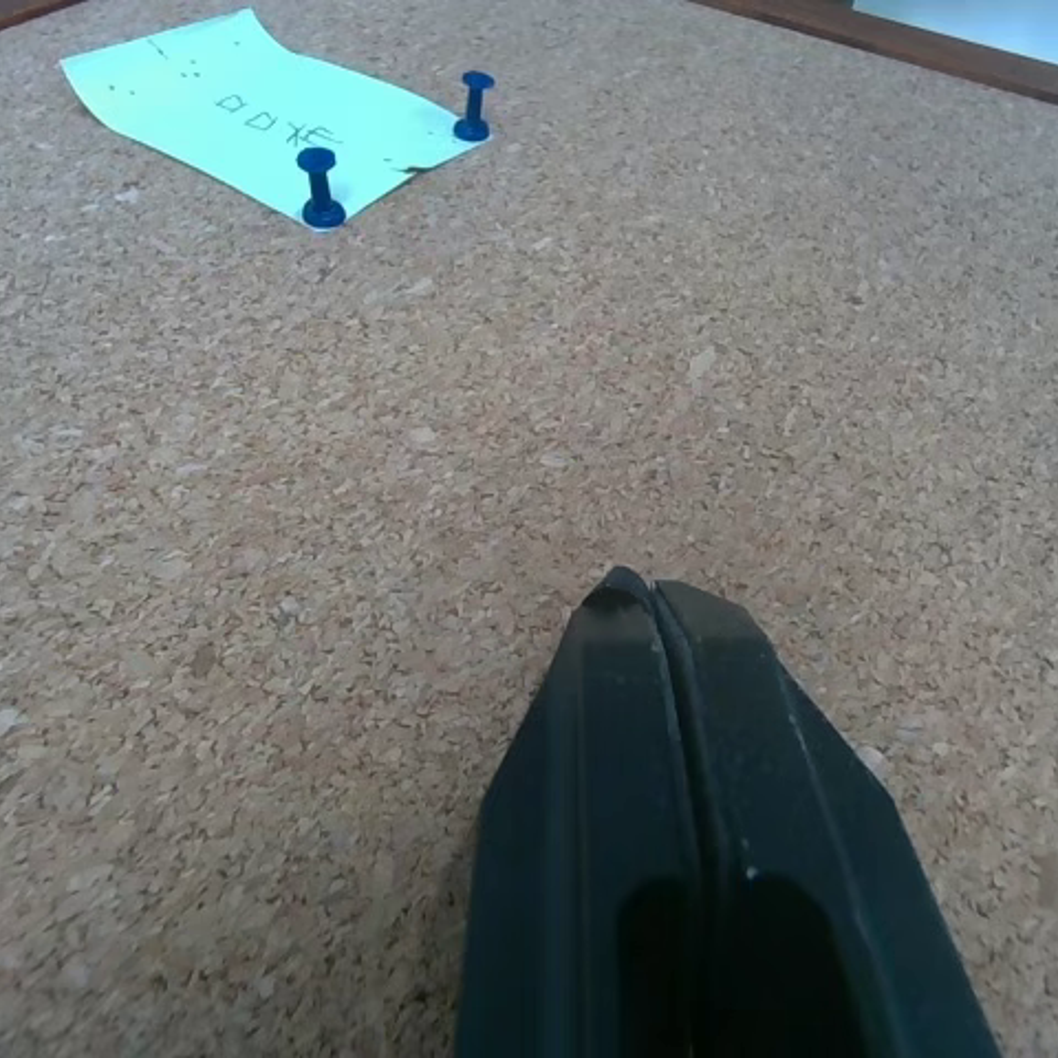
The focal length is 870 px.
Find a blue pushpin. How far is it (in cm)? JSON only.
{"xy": [325, 210], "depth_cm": 15.8}
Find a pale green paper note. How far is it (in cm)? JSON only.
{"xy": [212, 93], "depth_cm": 18.6}
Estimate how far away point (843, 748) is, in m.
0.074
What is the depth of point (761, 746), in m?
0.069
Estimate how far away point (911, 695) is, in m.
0.103
